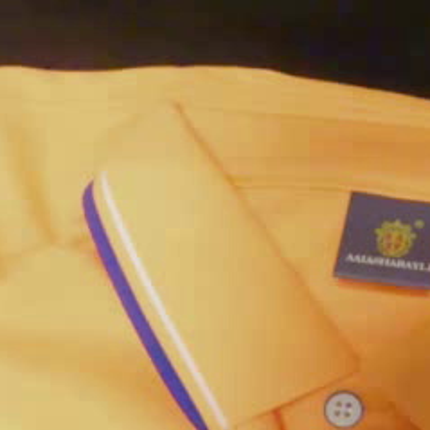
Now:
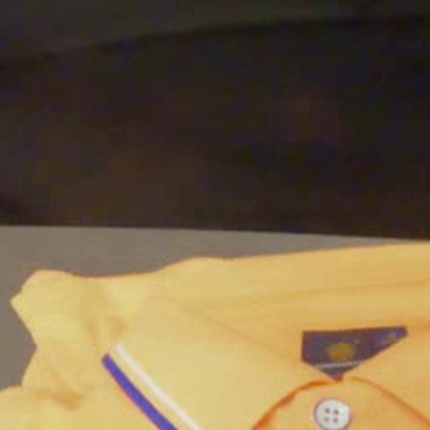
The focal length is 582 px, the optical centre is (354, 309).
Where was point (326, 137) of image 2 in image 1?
[361, 16]
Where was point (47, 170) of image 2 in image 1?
[32, 41]
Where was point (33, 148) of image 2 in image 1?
[18, 16]
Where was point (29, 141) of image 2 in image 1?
[15, 8]
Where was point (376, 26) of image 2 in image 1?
out of view
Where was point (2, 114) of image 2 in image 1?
out of view
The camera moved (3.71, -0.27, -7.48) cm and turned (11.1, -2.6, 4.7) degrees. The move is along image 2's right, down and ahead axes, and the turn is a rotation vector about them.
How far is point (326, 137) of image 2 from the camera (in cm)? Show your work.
Same point in image 1: (361, 16)
Lens distortion: too large to triangulate
Depth ≈ 59.1 cm
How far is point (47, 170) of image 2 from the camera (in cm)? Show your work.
Same point in image 1: (32, 41)
Lens distortion: too large to triangulate
Depth ≈ 63.3 cm
